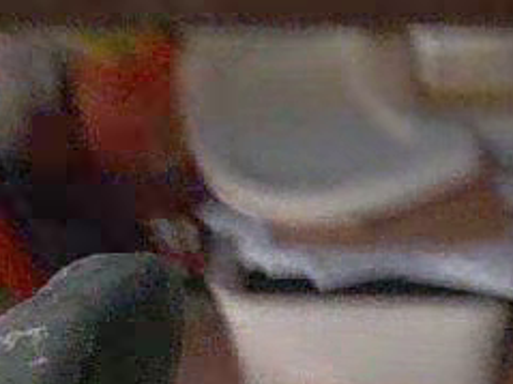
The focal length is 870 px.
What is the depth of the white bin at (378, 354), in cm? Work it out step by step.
Real span ~ 30.1 cm
Edge pixels: (230, 342), (497, 365)
Span in pixels = sqrt((497 - 230)**2 + (365 - 342)**2) = 268 px
Depth = focal length * real span / span in pixels = 870 * 30.1 / 268 = 97.7 cm
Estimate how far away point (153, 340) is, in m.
0.09
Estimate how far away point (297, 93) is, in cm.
102.1
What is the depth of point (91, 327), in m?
0.08
